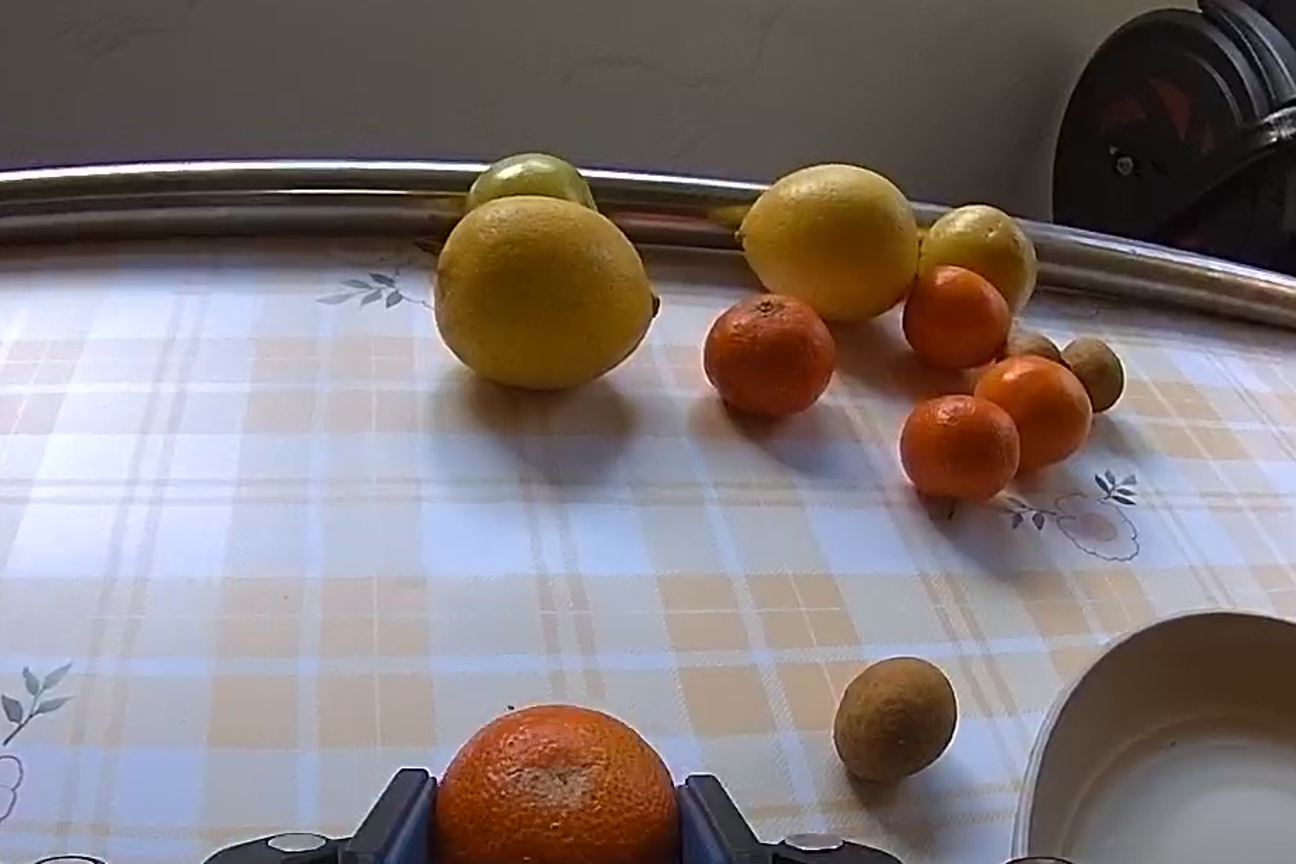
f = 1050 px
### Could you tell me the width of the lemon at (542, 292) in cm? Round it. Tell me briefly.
About 6 centimetres.

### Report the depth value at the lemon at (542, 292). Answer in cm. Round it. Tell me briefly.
The depth is 28 centimetres.

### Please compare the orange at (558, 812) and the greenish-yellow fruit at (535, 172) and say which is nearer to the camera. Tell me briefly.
That would be the orange.

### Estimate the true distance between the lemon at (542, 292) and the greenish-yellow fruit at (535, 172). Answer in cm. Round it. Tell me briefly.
About 7 centimetres.

